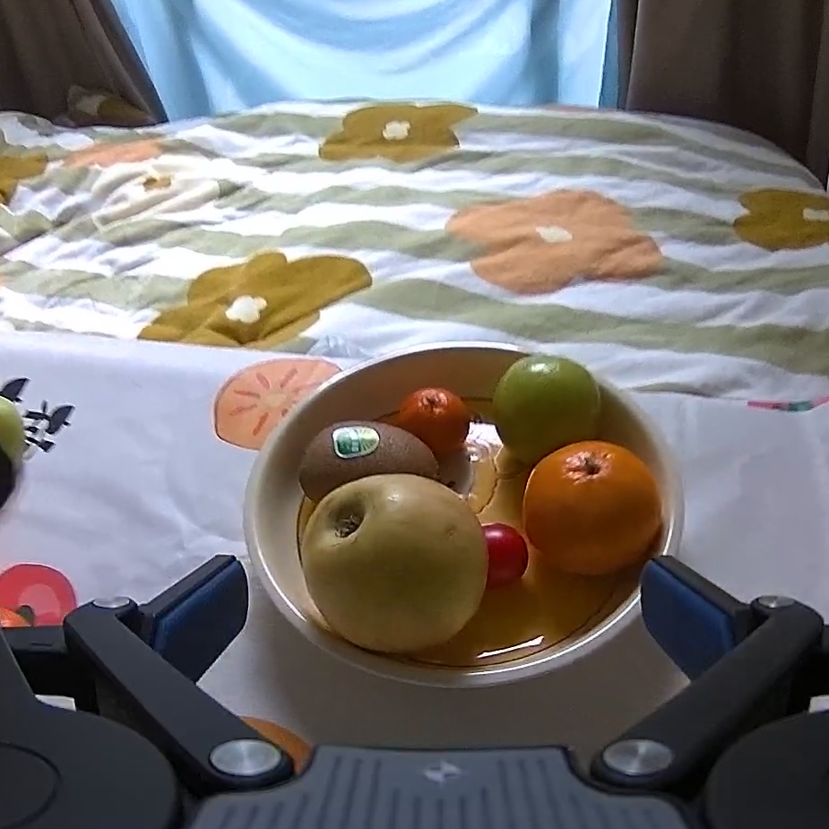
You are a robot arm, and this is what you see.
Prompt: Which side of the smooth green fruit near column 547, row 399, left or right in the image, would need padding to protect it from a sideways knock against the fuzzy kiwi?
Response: left

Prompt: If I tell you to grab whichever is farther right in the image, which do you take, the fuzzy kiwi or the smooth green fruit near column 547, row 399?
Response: the smooth green fruit

